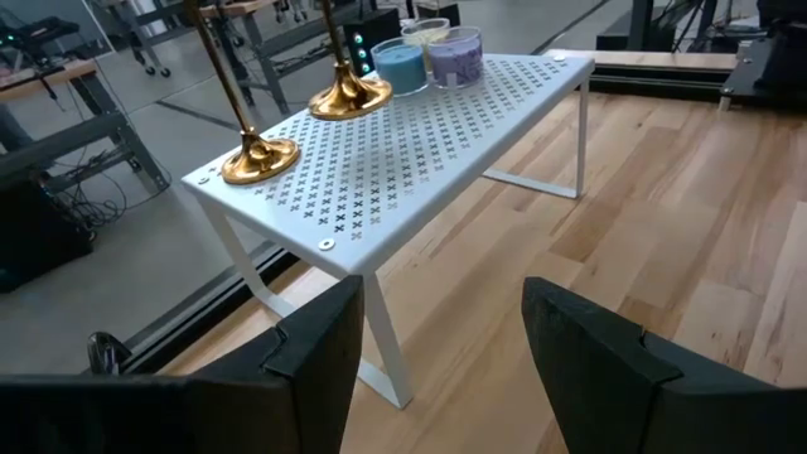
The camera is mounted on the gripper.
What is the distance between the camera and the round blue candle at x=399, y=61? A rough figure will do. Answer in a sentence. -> The round blue candle at x=399, y=61 sits 398 mm from the camera.
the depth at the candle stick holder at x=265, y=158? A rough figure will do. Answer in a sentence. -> From the viewpoint of this photo, the candle stick holder at x=265, y=158 is 337 mm away.
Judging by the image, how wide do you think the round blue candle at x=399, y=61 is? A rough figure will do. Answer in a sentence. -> For the round blue candle at x=399, y=61, the width is 44 mm.
